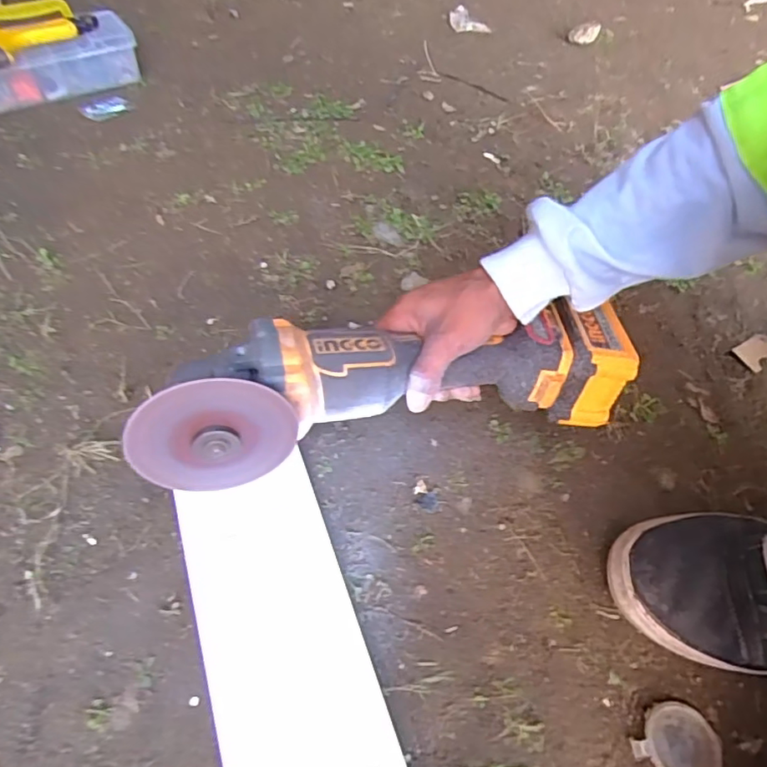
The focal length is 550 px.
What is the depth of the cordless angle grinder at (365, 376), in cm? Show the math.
Endpoints: (121, 436), (635, 348)
Real size ≈ 37.9 cm
Apparent size = √((635 - 121)² + (436 - 348)²) = 521 px
Depth = focal length · real size / apparent size = 550 · 37.9 / 521 = 40.0 cm
